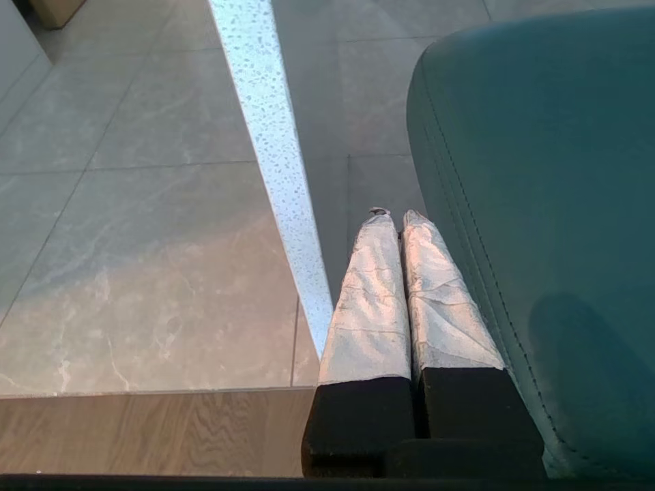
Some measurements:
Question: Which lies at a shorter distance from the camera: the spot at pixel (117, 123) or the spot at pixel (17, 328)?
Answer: spot at pixel (17, 328)

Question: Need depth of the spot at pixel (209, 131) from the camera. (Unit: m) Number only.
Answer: 1.29

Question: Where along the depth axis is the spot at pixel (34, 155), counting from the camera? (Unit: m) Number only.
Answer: 1.30

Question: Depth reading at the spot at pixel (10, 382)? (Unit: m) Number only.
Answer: 0.87

